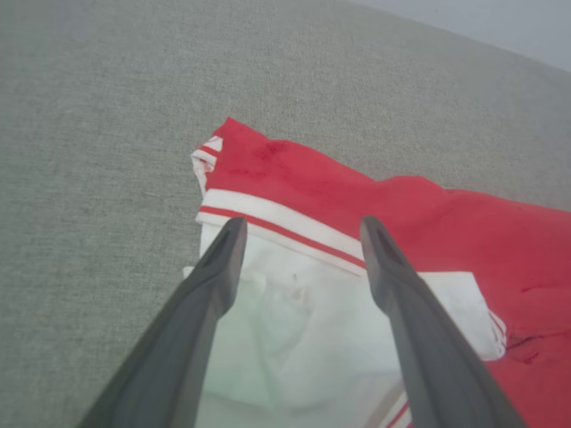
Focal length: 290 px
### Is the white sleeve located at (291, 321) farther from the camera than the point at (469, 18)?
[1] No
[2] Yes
[1] No

